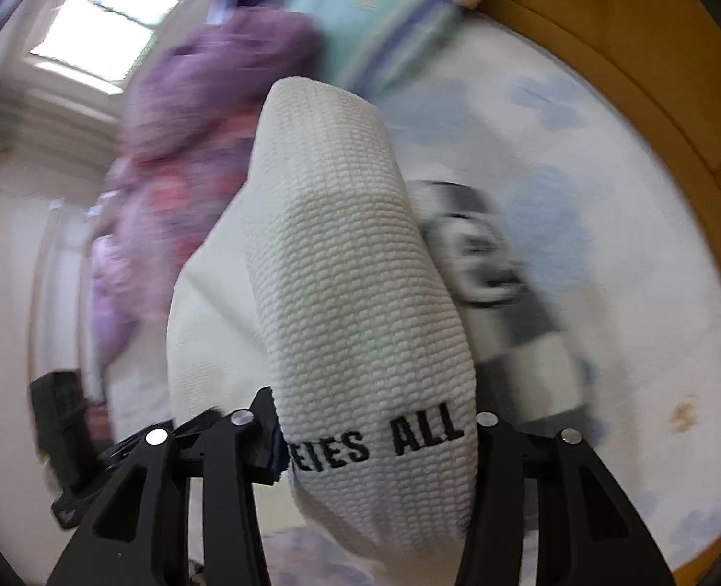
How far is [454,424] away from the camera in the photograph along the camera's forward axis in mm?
67

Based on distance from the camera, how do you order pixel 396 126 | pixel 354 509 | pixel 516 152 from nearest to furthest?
pixel 354 509 < pixel 516 152 < pixel 396 126

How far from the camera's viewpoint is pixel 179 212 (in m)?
0.477

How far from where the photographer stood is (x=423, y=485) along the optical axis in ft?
0.209

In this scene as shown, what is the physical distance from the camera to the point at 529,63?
268 mm

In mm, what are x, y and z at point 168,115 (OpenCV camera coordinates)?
(-319, -293, 344)

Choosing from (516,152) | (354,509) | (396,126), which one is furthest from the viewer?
(396,126)

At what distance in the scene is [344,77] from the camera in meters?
0.401

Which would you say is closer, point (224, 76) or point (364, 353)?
point (364, 353)

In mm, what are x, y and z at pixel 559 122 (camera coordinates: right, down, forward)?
(239, -204, 248)

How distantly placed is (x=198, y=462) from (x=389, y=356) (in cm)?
6.1

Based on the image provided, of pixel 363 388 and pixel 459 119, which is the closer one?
pixel 363 388

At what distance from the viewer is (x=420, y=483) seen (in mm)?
64

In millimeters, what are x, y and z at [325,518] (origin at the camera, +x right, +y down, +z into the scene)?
(-10, 66, 67)

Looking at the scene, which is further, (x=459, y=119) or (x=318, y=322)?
(x=459, y=119)

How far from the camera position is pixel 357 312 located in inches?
2.93

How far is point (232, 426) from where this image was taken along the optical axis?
0.073m

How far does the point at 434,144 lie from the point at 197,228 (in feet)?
1.410

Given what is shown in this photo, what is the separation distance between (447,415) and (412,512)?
31mm

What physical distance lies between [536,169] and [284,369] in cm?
32.1

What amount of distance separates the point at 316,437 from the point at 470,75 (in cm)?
46.3

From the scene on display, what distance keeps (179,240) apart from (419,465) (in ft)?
1.965

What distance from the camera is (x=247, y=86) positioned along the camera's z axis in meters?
0.344
